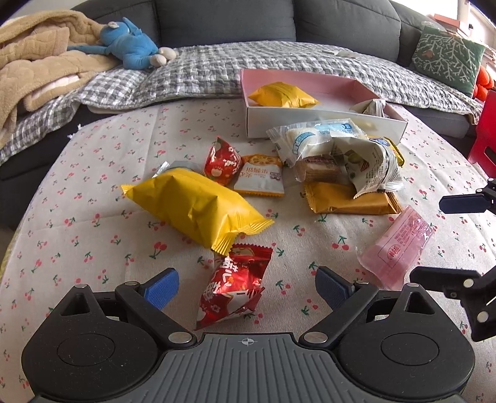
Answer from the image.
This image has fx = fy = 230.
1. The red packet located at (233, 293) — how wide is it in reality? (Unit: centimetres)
Best guess: 3 centimetres.
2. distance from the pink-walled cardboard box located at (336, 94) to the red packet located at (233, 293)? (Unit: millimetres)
Roughly 472 millimetres in a straight line.
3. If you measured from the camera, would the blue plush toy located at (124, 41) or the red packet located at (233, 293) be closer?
Looks like the red packet.
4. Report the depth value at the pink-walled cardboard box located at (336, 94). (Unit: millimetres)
Somewhere near 429 millimetres.
